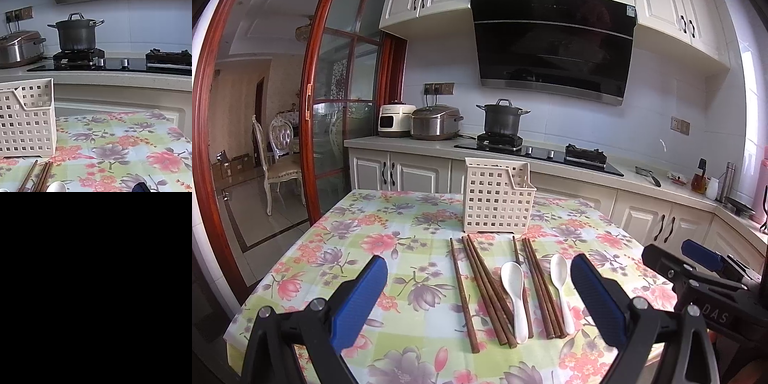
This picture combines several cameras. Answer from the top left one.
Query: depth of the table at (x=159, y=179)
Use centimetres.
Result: 36.3
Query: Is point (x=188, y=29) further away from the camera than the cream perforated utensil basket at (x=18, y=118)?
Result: Yes
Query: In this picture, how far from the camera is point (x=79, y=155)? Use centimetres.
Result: 45.0
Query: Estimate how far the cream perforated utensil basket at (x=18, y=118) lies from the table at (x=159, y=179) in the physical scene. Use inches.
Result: 11.1
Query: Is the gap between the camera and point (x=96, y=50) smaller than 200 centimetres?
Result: Yes
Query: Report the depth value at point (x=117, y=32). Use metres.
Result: 1.353
